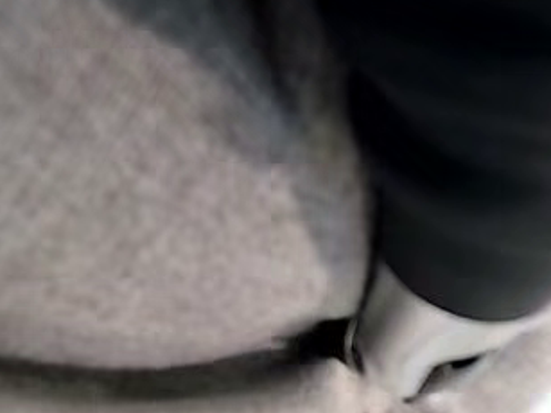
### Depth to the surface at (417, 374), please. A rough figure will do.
8 centimetres

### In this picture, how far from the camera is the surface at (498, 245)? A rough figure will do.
6 centimetres

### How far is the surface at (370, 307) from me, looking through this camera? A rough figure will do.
8 centimetres

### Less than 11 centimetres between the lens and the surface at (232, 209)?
yes

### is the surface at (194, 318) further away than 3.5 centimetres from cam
yes

